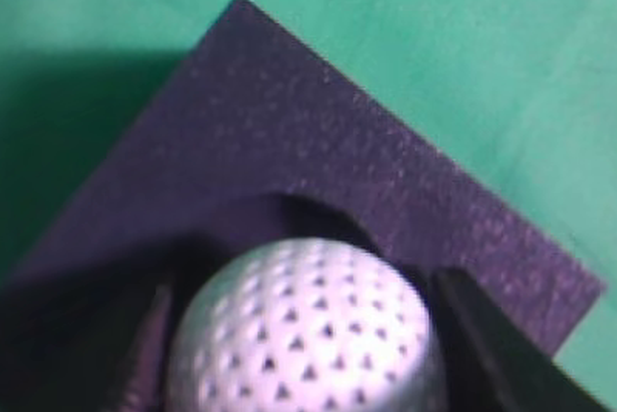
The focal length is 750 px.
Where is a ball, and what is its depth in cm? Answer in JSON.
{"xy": [304, 374], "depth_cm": 9.1}
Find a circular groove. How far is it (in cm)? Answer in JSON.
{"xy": [327, 212], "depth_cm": 12.7}
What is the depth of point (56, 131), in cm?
21.3
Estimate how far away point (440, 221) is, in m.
0.127
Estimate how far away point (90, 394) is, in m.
0.080
